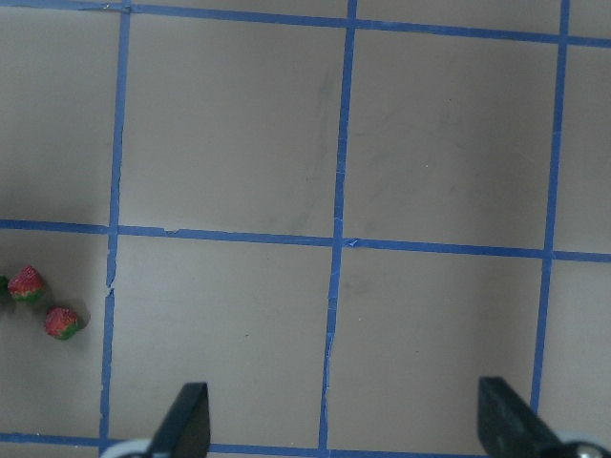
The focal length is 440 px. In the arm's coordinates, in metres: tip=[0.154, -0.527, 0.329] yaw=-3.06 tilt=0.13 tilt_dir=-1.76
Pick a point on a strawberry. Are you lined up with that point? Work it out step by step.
Strawberry: pixel (26, 283)
Spot straight below the gripper: (311, 290)
Error right in the image ≈ -0.293 m
Error up in the image ≈ 0.018 m
Image right, in the arm's axes = (cos(yaw), sin(yaw)) = (cos(-3.06), sin(-3.06)) = (-0.997, -0.082)
Image up, in the arm's axes = (-sin(yaw), cos(yaw)) = (0.082, -0.997)
Move = error right × image right + error up × image up = -0.293 × (-0.997, -0.082) + 0.018 × (0.082, -0.997) = (0.294, 0.006) m
New position = tip + move = (0.154, -0.527) + (0.294, 0.006) = (0.448, -0.521) m
Length of the move = √(0.294² + 0.006²) = 0.294 m
Lined up (within 0.02 m)? 0.294 ≥ 0.02, so no
